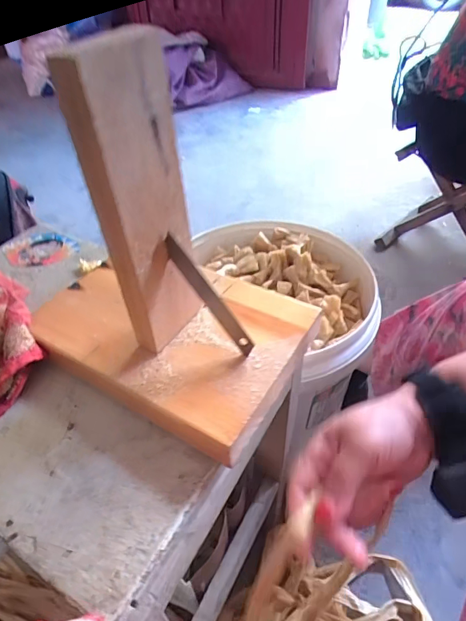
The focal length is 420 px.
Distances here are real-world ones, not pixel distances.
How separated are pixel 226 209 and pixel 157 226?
1153 mm

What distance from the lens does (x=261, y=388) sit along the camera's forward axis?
28.5 cm

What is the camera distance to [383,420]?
313 millimetres

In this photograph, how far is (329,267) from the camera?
63.6 cm

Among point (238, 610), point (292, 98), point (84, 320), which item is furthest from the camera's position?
point (292, 98)

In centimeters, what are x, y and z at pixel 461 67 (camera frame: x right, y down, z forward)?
(39.5, -42.1, 72.6)

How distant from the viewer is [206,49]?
2.226 m

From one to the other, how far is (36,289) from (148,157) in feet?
0.818

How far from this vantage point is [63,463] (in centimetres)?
27.6

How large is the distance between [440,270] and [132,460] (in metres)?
1.050

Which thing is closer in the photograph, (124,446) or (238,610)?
(124,446)

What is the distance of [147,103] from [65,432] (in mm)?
223

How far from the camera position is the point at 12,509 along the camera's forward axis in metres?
0.256

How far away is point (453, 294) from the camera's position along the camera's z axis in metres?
0.517

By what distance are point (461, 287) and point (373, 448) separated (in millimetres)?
303

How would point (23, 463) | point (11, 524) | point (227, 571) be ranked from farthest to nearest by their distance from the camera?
point (227, 571) > point (23, 463) > point (11, 524)

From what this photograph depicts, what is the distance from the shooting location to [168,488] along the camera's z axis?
262 mm

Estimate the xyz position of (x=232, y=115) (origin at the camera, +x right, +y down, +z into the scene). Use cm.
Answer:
(-0.4, -95.6, 205.8)

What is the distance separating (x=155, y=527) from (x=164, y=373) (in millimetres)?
97

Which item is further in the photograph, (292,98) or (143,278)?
(292,98)

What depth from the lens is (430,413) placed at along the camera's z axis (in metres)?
0.324

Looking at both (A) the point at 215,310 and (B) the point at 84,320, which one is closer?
(A) the point at 215,310

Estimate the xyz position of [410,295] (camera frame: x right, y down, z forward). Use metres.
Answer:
(0.458, -0.038, 1.086)
